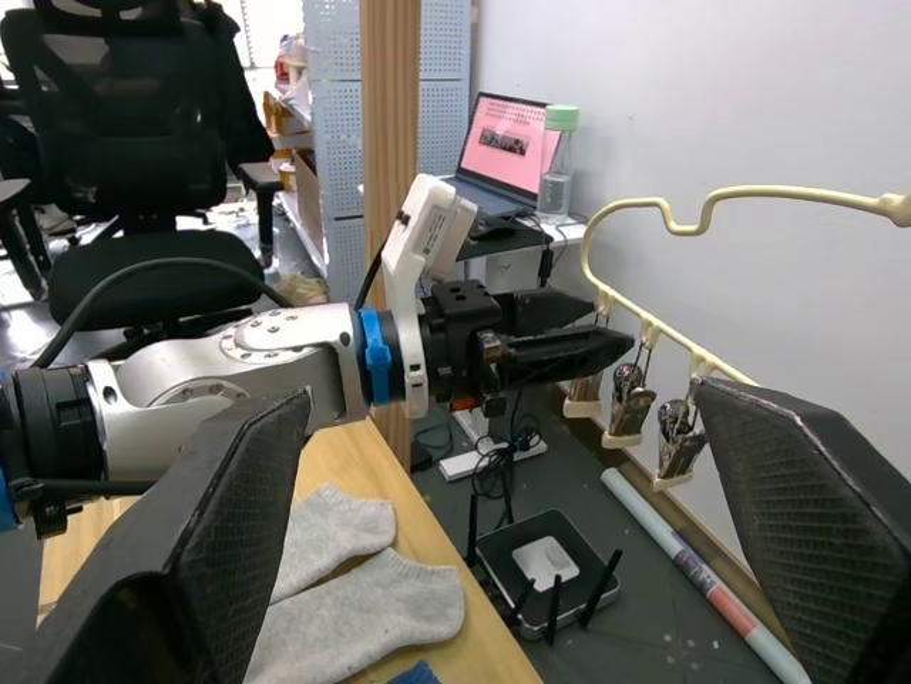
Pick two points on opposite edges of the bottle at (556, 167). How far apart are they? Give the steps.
True size ≈ 25.9 cm
Endpoints: (552, 224), (562, 106)
Size in the image = √((562 - 552)² + (224 - 106)²) = 118 px
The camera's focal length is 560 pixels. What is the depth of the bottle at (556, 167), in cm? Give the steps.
Depth = focal length × true size / size in the image = 560 × 25.9 / 118 = 122.9 cm
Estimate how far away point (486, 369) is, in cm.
27.9
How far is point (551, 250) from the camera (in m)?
1.201
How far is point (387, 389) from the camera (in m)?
0.281
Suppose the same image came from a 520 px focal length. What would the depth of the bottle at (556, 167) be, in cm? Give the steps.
Depth = focal length × true size / size in the image = 520 × 25.9 / 118 = 114.1 cm
